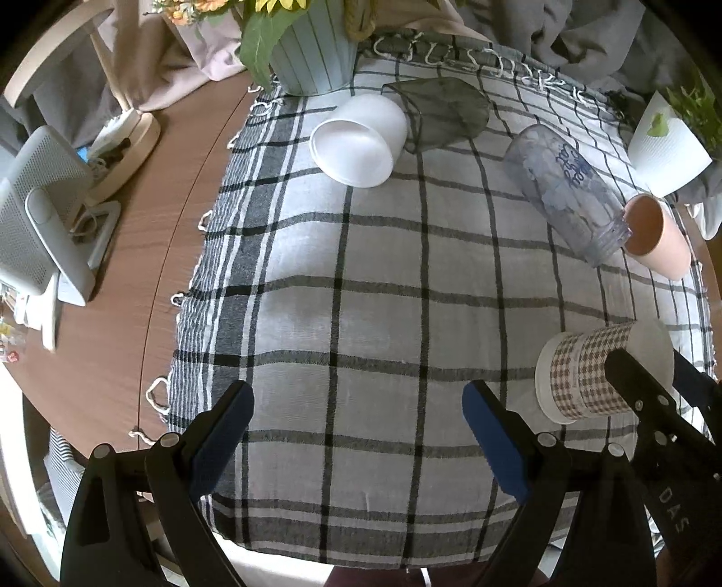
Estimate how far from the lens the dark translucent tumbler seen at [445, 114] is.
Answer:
20.5 centimeters
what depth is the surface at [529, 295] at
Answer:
18.9 centimeters
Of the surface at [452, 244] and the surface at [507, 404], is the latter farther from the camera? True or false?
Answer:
false
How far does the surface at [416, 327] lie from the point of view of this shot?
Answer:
18.7 centimeters
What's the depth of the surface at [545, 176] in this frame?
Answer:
16.4 centimeters
